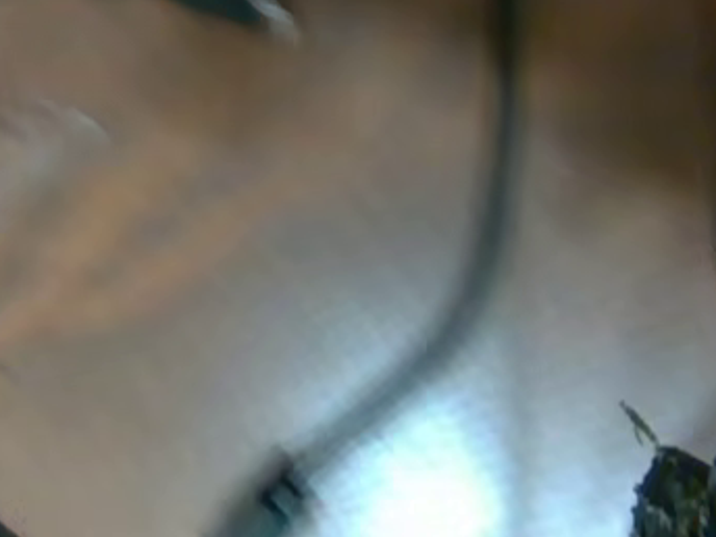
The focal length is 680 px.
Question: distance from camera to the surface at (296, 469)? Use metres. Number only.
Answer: 0.167

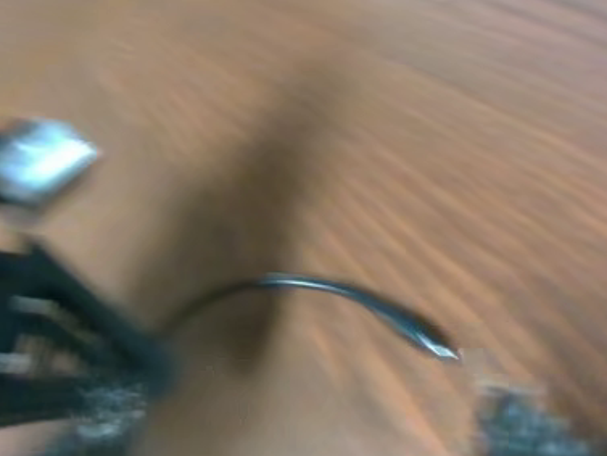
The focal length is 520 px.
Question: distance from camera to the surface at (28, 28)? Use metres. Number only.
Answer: 0.611

